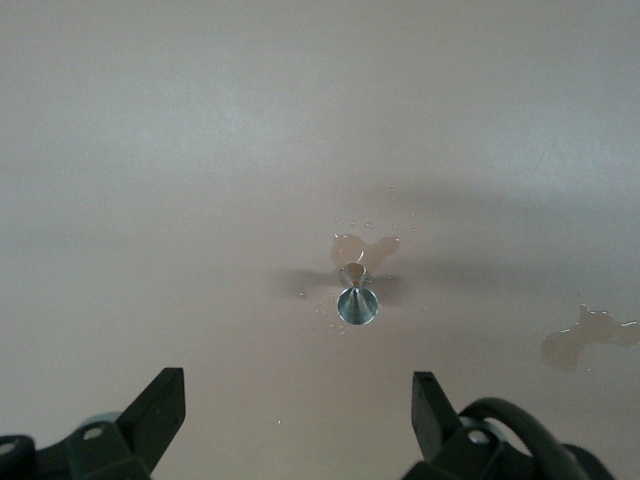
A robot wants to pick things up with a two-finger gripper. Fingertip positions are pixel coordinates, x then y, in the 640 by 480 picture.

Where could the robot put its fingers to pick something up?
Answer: [[329, 301], [384, 295]]

